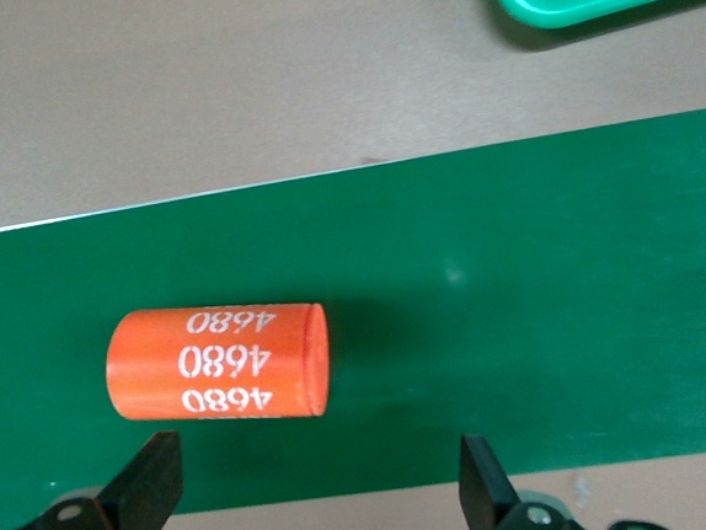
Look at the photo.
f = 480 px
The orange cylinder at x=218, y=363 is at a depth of 0.176 metres.
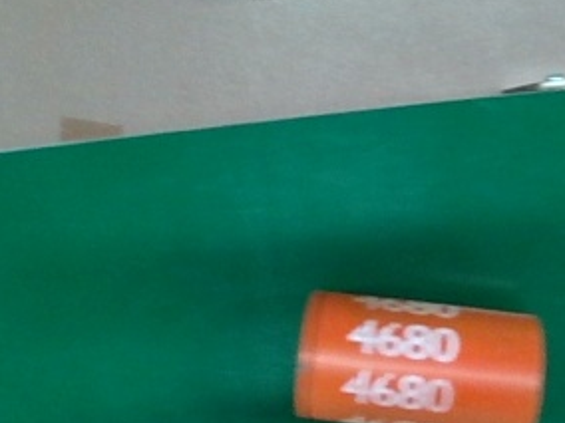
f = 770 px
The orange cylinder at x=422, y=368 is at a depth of 0.243 metres.
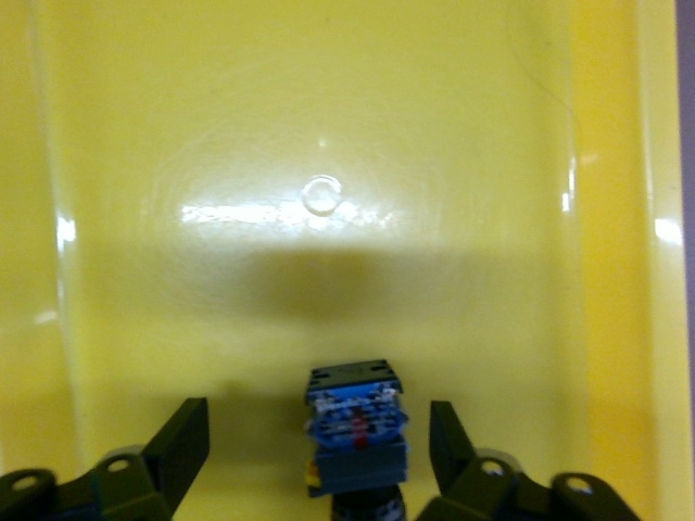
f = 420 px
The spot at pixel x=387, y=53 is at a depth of 0.172 metres.
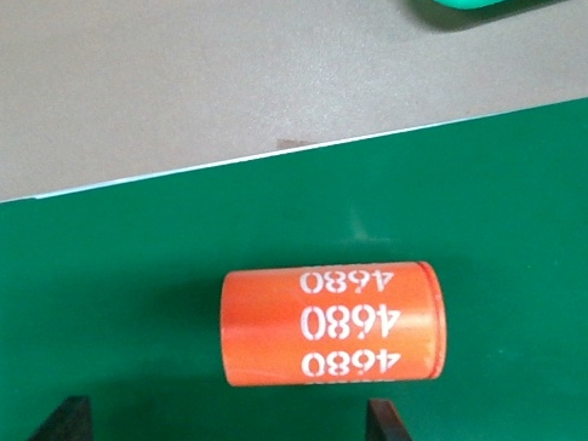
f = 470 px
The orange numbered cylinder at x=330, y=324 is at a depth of 0.161 metres.
